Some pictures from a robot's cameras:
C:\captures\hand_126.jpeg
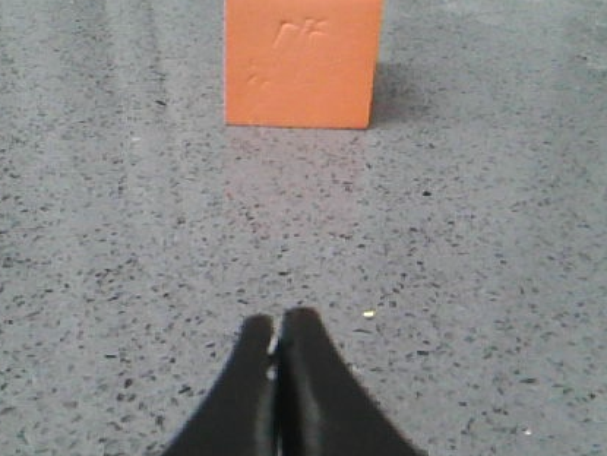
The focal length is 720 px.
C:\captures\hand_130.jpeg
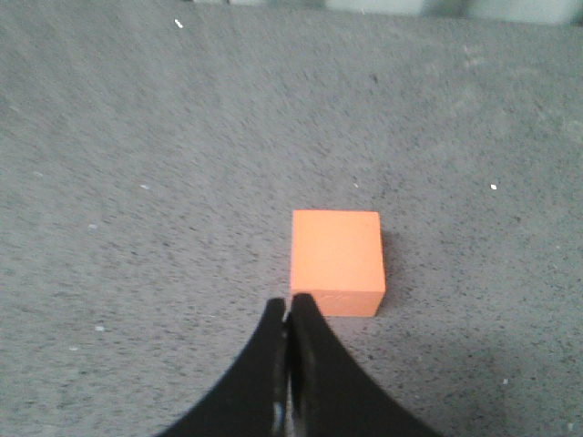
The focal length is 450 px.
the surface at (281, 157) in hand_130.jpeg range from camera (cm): 42.3
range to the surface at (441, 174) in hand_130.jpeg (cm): 41.1
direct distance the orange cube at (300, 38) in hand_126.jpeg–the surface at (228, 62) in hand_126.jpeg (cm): 3.1
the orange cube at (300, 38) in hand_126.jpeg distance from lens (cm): 28.0
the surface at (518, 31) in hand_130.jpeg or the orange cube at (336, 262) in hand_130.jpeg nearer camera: orange cube at (336, 262) in hand_130.jpeg
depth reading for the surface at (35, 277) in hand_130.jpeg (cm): 36.2
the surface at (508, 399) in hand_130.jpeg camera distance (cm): 31.3
